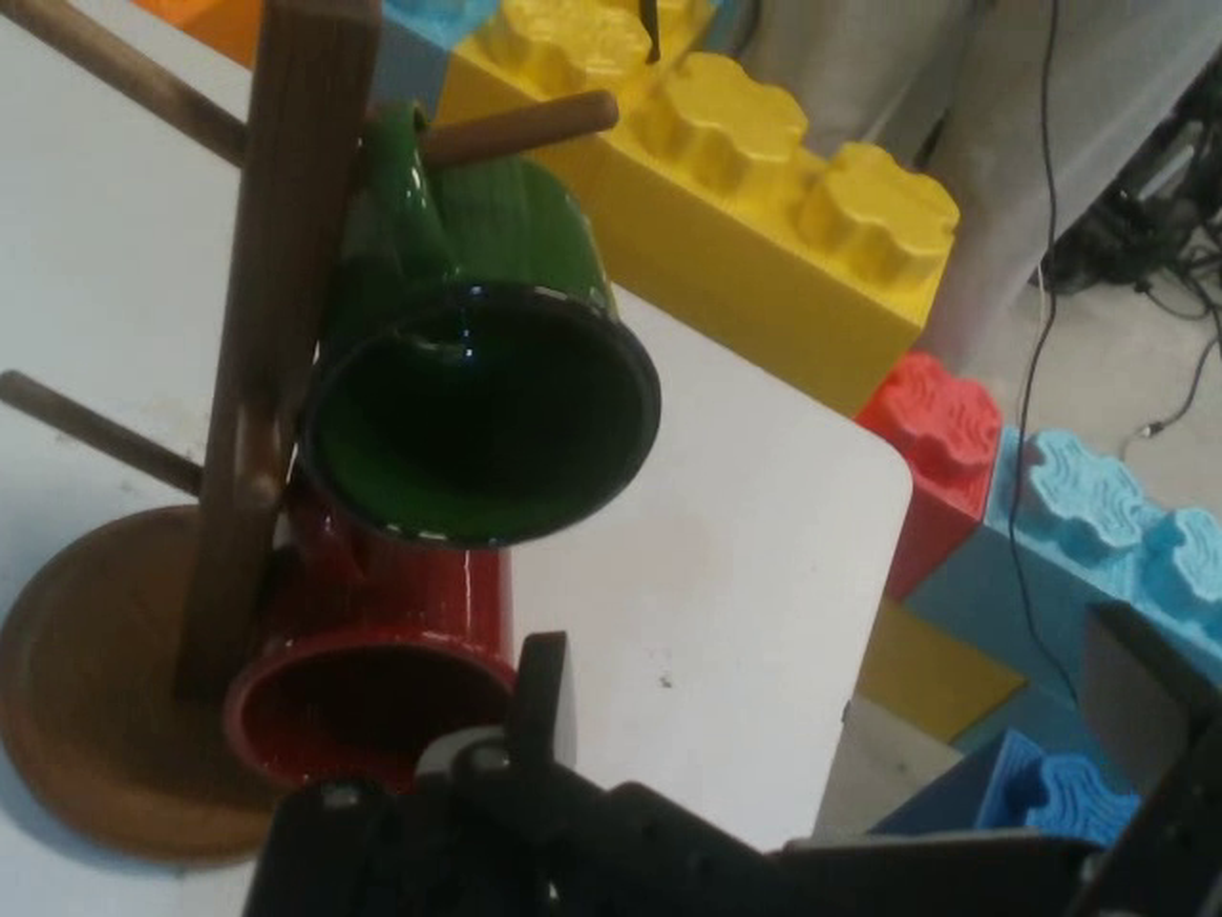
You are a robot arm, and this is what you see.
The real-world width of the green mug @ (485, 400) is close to 8.1 cm.
